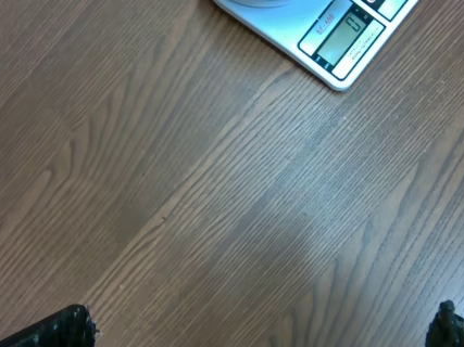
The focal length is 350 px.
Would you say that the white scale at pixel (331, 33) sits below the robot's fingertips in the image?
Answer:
No.
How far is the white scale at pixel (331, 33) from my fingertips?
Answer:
The gap is 30.7 cm.
